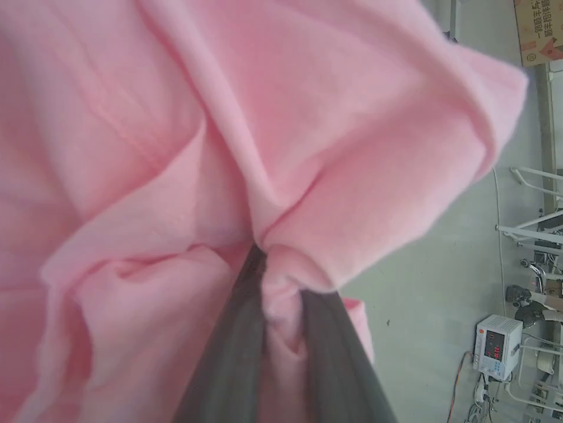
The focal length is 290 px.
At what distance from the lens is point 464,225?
129.3 centimetres

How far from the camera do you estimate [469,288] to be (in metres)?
1.302

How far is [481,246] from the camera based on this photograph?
133.8 centimetres

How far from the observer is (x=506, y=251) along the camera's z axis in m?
1.446
